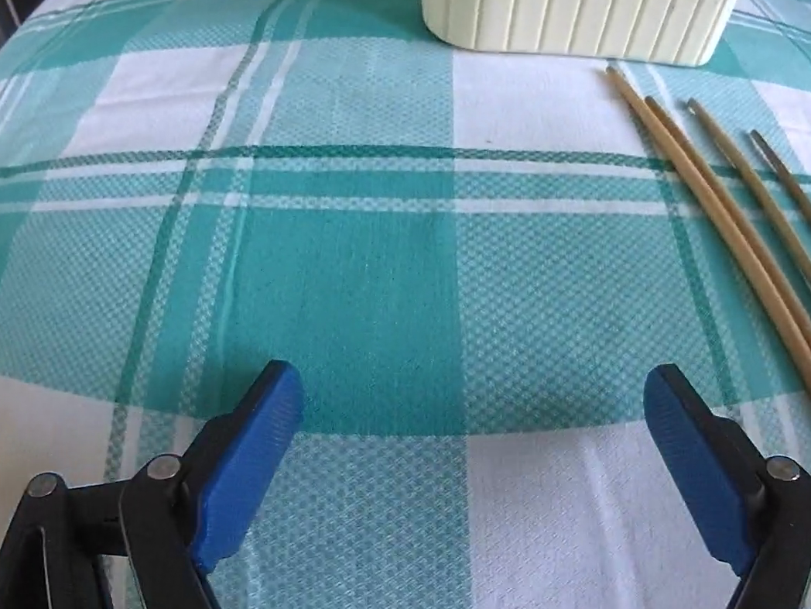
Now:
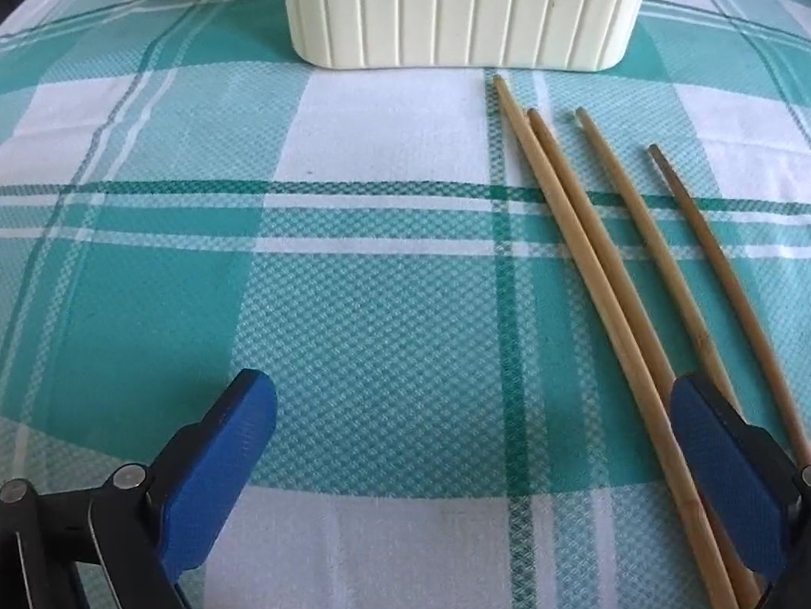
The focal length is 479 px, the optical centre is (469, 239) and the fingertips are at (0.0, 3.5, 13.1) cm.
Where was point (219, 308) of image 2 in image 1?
[434, 267]
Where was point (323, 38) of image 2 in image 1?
[472, 21]
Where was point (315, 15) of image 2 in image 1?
out of view
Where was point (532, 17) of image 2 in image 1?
[654, 17]
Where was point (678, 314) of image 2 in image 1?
[795, 261]
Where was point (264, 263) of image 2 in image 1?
[469, 222]
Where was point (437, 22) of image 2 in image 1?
[578, 14]
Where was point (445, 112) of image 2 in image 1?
[589, 94]
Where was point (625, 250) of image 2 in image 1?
[747, 212]
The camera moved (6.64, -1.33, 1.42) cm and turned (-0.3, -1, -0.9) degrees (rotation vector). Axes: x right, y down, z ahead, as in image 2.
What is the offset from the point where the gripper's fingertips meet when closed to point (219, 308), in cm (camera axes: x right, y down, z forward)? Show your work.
In image 1: (434, 267)
Lens distortion: too large to triangulate
Estimated depth ~ 12.7 cm
Right of the camera ~ -7.4 cm
Down from the camera ~ 2.0 cm
From the fingertips = (right, down, depth) - fingertips = (-7.4, 2.0, 12.7) - (0.0, 3.5, 13.1) = (-7.4, -1.5, -0.4) cm
Between the fingers? no
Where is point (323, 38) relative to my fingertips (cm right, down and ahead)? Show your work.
In image 1: (472, 21)
Lens distortion: too large to triangulate
Estimated depth ~ 17.9 cm
Right of the camera ~ -6.0 cm
Down from the camera ~ -8.3 cm
From the fingertips = (right, down, depth) - fingertips = (-6.0, -8.3, 17.9) - (0.0, 3.5, 13.1) = (-6.0, -11.8, 4.8) cm
Between the fingers? no
